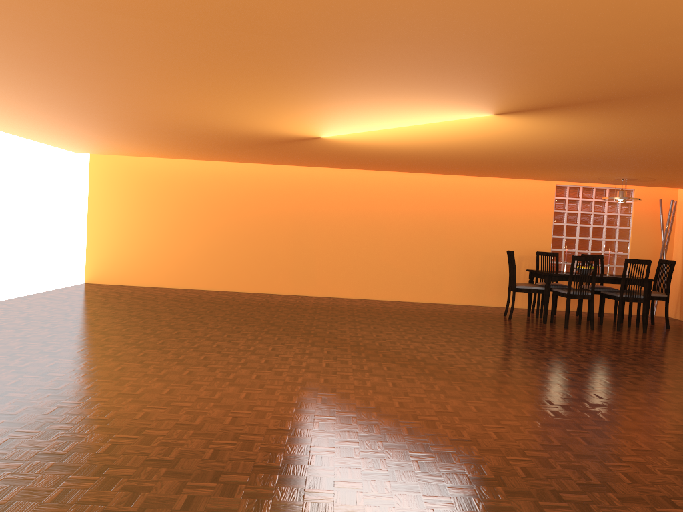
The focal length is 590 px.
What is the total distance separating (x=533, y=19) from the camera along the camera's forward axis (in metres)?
2.08

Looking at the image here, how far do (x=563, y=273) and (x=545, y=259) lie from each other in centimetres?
69

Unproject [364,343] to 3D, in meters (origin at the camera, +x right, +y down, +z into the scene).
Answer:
(0.19, 0.73, 4.95)

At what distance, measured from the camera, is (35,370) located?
350 centimetres

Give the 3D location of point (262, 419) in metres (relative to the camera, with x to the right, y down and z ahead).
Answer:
(-0.38, 0.79, 2.85)

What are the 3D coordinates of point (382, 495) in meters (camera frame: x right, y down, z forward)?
(0.15, 0.85, 2.11)

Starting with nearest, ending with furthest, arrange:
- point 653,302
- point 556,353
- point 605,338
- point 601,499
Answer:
point 601,499
point 556,353
point 605,338
point 653,302

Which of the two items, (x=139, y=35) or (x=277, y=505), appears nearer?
(x=277, y=505)

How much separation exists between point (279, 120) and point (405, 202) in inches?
154

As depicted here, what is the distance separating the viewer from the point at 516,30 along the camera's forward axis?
7.22 ft

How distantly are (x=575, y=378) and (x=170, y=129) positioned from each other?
3.81 m

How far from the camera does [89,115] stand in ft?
15.2

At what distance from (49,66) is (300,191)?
16.3 ft

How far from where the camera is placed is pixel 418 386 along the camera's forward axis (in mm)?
3642

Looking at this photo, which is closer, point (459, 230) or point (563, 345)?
point (563, 345)

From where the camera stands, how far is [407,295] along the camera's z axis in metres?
8.09

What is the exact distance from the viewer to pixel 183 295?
7352mm

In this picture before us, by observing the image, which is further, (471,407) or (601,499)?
(471,407)

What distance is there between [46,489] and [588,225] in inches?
298

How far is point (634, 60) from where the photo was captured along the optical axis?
8.11 ft

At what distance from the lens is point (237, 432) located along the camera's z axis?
105 inches

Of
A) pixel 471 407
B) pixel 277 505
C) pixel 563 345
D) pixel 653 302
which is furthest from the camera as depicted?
pixel 653 302

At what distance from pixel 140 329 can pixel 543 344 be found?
356 centimetres
